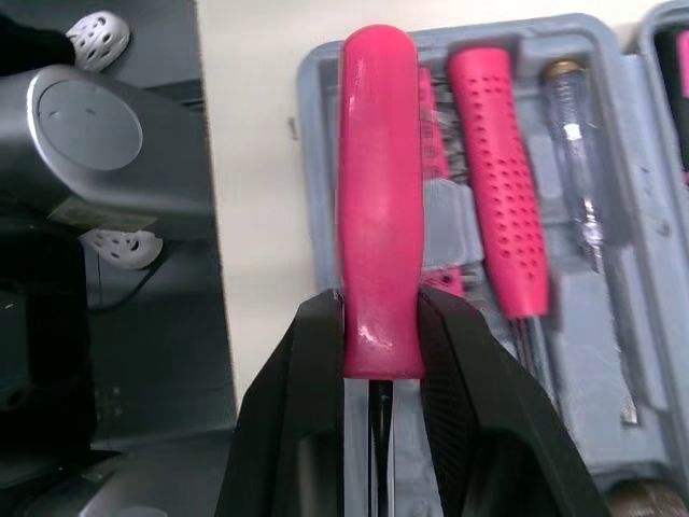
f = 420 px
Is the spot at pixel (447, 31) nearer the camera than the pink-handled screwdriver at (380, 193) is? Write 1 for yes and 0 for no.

0

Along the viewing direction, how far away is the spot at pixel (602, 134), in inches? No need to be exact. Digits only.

6

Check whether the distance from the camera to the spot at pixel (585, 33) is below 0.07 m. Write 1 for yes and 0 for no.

0

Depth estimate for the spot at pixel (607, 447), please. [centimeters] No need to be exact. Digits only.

13

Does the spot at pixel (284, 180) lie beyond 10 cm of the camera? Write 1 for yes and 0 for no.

1

